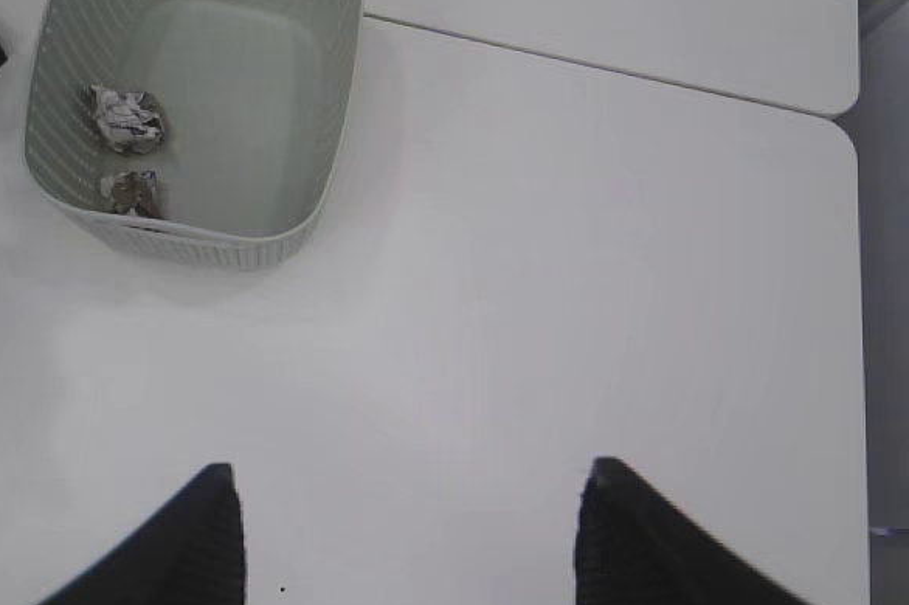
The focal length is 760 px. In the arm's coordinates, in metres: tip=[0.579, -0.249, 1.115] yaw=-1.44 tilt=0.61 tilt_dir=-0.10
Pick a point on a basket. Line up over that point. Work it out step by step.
Basket: at (245, 61)
Going straight down, the gripper lands at: (311, 458)
Gap right in the picture ≈ -0.044 m
Gap up in the picture ≈ 0.257 m
Picture right, in the arm's axes = (cos(yaw), sin(yaw)) = (cos(-1.44), sin(-1.44)) = (0.130, -0.991)
Picture up, in the arm's axes = (-sin(yaw), cos(yaw)) = (0.991, 0.130)
Move = gap right × picture right + gap up × picture up = -0.044 × (0.130, -0.991) + 0.257 × (0.991, 0.130) = (0.249, 0.077) m
Goal = tip + move = (0.579, -0.249) + (0.249, 0.077) = (0.828, -0.172) m
Distance to move = √(0.249² + 0.077²) = 0.261 m
Lined up already (within 0.02 m)? 0.261 ≥ 0.02, so no
